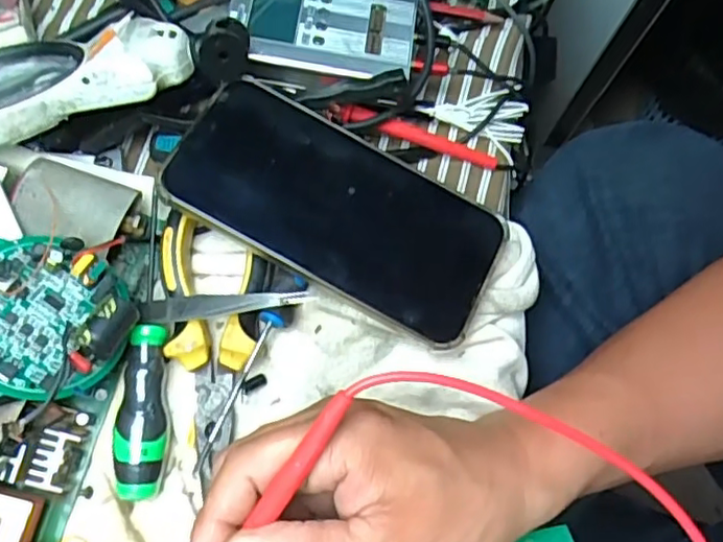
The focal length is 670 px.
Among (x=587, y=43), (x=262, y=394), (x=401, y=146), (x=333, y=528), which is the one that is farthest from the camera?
(x=587, y=43)

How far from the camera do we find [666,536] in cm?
47.6

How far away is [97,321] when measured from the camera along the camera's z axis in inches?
11.31

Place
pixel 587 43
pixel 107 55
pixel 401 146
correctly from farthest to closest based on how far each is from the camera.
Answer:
pixel 587 43 > pixel 401 146 > pixel 107 55

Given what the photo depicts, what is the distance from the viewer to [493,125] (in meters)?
0.389

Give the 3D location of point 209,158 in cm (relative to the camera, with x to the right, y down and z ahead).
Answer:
(-7.3, -5.4, 31.6)

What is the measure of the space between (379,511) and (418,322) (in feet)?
0.309

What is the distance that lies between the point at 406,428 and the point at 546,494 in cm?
6.7

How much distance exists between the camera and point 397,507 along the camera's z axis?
0.244m

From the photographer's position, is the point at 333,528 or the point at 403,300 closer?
the point at 333,528

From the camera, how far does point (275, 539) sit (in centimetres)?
23.7

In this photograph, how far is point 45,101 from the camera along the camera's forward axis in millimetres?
305

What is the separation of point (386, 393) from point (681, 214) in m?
0.209

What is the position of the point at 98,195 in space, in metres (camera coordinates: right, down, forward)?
(-0.125, -0.036, 0.314)

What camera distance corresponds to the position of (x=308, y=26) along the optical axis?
0.357 m

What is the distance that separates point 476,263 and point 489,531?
125 mm

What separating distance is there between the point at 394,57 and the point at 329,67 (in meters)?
0.037

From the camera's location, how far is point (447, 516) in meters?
0.250

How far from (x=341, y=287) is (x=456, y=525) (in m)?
0.115

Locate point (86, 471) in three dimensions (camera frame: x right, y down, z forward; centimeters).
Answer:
(-13.0, 9.5, 31.5)

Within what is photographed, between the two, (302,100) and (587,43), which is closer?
(302,100)

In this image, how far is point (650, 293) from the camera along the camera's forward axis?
1.301 ft

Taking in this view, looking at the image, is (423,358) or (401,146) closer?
(423,358)
